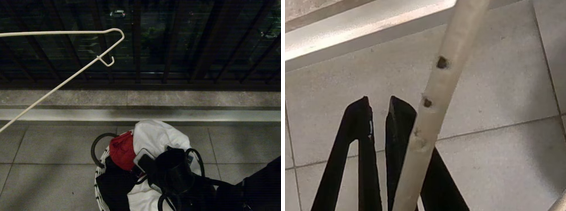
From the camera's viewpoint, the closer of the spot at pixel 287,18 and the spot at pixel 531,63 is the spot at pixel 287,18.
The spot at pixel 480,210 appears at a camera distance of 0.78 meters.
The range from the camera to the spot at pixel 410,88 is 0.83 meters.
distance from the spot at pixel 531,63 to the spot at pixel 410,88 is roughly 0.25 meters
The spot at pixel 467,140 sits 0.79 meters from the camera.
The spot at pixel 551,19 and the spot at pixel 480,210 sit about 0.40 meters from each other.
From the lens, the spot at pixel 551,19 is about 0.78 meters away.
